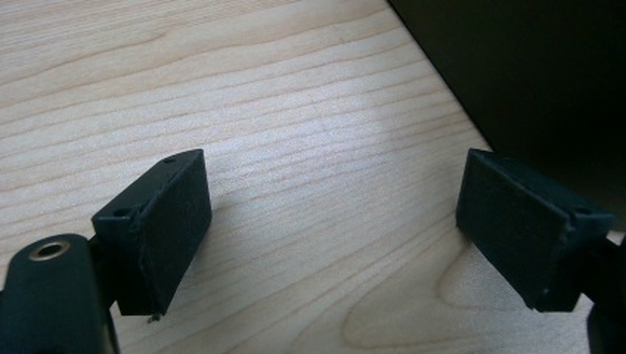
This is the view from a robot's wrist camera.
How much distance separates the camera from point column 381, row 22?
about 5.4 inches

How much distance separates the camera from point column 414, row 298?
about 3.6 inches

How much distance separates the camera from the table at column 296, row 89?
about 4.8 inches

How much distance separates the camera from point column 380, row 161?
about 4.3 inches

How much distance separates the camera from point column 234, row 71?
about 4.9 inches

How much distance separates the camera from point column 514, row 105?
about 3.7 inches

